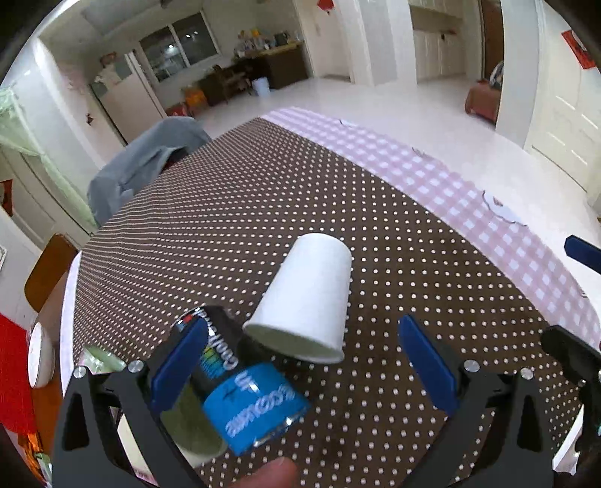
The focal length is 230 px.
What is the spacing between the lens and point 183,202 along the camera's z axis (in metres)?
0.351

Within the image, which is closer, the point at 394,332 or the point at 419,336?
the point at 419,336

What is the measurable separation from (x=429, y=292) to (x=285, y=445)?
176mm

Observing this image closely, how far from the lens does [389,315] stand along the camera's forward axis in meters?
0.178

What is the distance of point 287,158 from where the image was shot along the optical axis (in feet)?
1.118

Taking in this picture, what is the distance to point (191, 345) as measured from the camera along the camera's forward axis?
89 mm

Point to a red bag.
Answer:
(15, 375)

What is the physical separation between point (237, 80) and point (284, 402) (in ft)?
14.790

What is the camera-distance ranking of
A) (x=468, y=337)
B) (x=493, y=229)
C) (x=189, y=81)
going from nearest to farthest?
(x=468, y=337)
(x=493, y=229)
(x=189, y=81)

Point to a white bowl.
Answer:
(38, 360)

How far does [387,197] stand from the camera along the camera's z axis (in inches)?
9.77

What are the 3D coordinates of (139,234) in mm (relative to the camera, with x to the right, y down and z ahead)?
(-293, -30, 340)

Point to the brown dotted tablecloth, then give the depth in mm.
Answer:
[225,210], 304 mm

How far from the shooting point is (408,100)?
197.9 centimetres

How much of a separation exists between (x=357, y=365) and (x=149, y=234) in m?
0.362

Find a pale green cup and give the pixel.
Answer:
[188, 417]

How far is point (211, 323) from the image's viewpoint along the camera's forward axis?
15.7 centimetres

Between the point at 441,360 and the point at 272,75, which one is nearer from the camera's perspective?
the point at 441,360

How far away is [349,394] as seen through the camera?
0.492ft

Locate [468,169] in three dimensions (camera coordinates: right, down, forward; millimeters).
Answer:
(1152, -568, 1231)

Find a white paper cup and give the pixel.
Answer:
(308,297)

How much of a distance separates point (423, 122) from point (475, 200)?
6.605 ft
